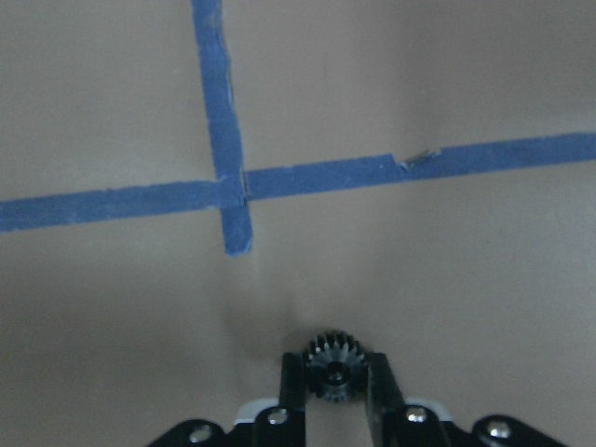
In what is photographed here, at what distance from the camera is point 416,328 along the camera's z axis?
0.157 meters

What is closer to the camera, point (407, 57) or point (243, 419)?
point (243, 419)

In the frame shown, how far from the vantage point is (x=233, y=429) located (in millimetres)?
105

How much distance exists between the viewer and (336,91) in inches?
5.58

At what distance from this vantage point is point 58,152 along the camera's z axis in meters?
0.139

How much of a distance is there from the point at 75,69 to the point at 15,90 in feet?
0.066

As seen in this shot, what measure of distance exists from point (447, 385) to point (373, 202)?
0.245ft

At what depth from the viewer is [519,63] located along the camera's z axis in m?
0.144

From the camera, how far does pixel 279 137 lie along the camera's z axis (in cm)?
14.3

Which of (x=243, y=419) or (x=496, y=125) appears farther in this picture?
(x=496, y=125)

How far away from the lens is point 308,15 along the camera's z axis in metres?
0.137

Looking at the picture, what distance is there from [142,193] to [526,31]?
0.138 meters

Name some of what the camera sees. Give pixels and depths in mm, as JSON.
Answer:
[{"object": "tape crossing", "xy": [228, 183], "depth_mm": 144}, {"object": "small black bearing gear", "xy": [335, 367], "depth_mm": 147}]

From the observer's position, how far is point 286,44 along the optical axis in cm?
13.8

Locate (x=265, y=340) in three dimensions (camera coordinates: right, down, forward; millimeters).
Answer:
(-12, 41, 153)

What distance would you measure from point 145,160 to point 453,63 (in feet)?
0.349

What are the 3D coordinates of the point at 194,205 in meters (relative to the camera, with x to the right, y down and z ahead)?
(-0.035, -0.007, 0.144)

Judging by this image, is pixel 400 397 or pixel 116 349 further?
pixel 116 349
